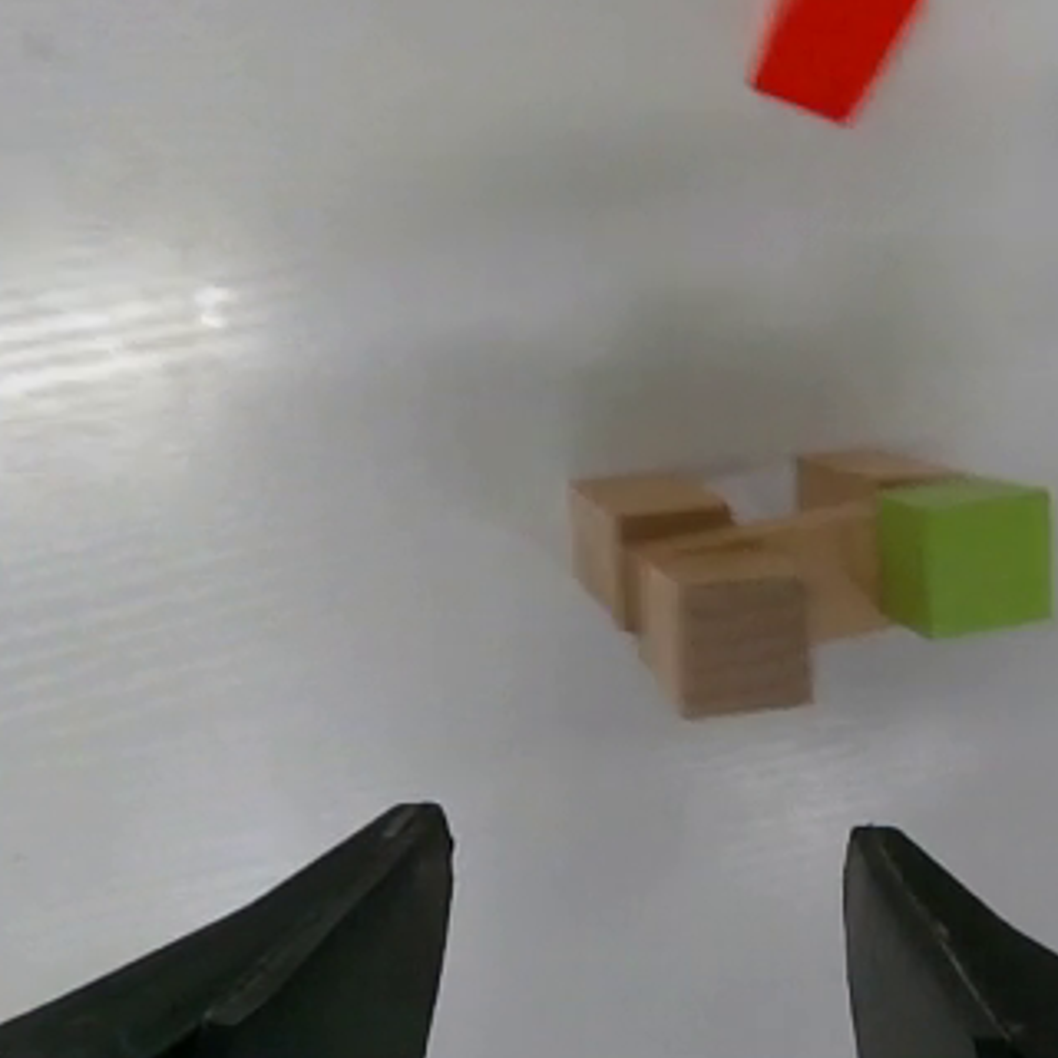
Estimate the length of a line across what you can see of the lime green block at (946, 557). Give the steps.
Actual size ≈ 3.1 cm
Endpoints: (881, 557), (1049, 557)
Size in the image = 1049 − 881 = 168 px
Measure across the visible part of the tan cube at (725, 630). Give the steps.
Actual size ≈ 2.9 cm
Endpoints: (722, 553), (730, 712)
Size in the image = √((730 − 722)² + (712 − 553)²) = 159 px
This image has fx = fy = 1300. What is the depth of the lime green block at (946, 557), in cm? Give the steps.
Depth = focal length × actual size ÷ size in the image = 1300 × 3.1 ÷ 168 = 24.0 cm
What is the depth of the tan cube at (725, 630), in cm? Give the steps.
Depth = focal length × actual size ÷ size in the image = 1300 × 2.9 ÷ 159 = 23.7 cm
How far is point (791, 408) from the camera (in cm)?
30.9
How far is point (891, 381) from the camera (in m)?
0.31
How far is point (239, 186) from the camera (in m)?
0.27
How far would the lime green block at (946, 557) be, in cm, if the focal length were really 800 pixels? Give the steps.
Depth = focal length × actual size ÷ size in the image = 800 × 3.1 ÷ 168 = 14.8 cm
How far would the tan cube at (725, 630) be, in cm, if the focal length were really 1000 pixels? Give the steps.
Depth = focal length × actual size ÷ size in the image = 1000 × 2.9 ÷ 159 = 18.2 cm
